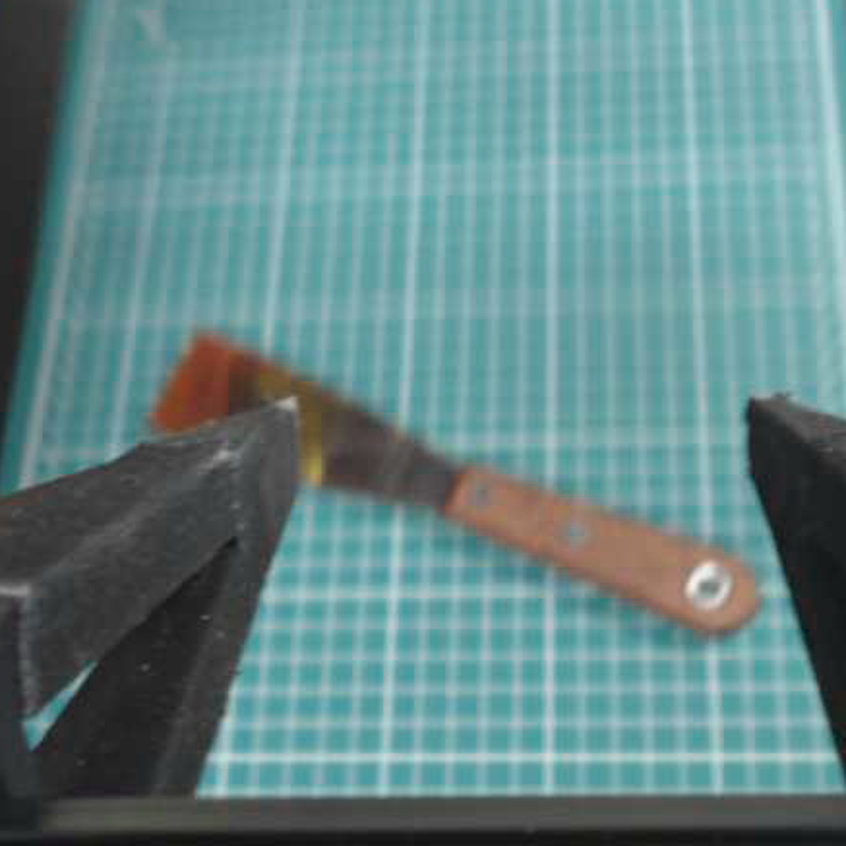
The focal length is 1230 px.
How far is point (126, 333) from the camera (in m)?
0.448
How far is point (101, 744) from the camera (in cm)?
12.1
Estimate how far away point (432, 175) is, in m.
0.462
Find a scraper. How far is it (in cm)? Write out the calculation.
Position in the image: (533, 508)
Edges: (170, 376), (759, 595)
Size in pixels = sqrt((759 - 170)**2 + (595 - 376)**2) = 628 px
True size ~ 21.7 cm
Depth = focal length * true size / size in pixels = 1230 * 21.7 / 628 = 42.5 cm
